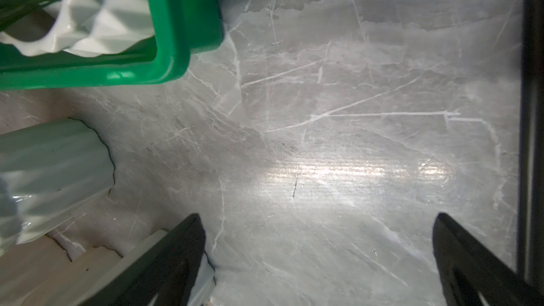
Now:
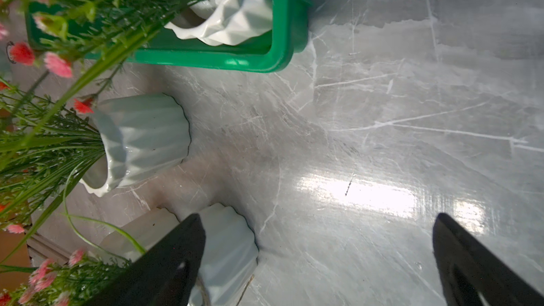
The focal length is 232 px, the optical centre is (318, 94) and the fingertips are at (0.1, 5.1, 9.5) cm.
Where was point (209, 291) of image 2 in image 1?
out of view
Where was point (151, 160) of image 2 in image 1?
[59, 202]
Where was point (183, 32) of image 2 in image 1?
[28, 46]
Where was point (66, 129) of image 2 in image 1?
out of view
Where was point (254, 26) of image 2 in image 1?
[134, 27]
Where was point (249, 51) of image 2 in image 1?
[139, 58]
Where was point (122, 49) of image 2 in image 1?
out of view
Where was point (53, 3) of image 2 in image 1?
out of view
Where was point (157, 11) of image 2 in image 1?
out of view
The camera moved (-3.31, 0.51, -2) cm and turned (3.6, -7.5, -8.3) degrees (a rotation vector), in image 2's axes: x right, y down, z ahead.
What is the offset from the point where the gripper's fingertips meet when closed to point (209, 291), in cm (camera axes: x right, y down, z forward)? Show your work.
Match in image 1: out of view, so can't triangulate
Depth by eye ≈ 20.7 cm
Right of the camera ≈ -9.7 cm
Down from the camera ≈ 16.4 cm
From the fingertips = (right, down, depth) - fingertips = (-9.7, 16.4, 20.7) - (0.1, 5.1, 9.5) = (-9.8, 11.3, 11.2) cm
Between the fingers? no
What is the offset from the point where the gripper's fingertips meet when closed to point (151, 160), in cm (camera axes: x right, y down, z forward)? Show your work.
Match in image 1: (59, 202)
Lens distortion: small
Corrected for the turn = (59, 202) rotated by (-3.6, 7.5, 8.3) degrees = (102, 172)
Parallax in x = 102 - 151 = -49 px
Pixels from centre = 102 - 318 = -216 px
Depth = (focal length · move right - pixels from centre · move ahead) / parallax = (232 · (-3.31) - (-216) · (-2)) / (-49) = (-767.92 - 432) / (-49) = -1199.92 / (-49) = 24.5 cm
Right of the camera ≈ -17.6 cm
Down from the camera ≈ 6.5 cm
From the fingertips = (right, down, depth) - fingertips = (-17.6, 6.5, 24.5) - (0.1, 5.1, 9.5) = (-17.7, 1.4, 15.0) cm
Between the fingers? no
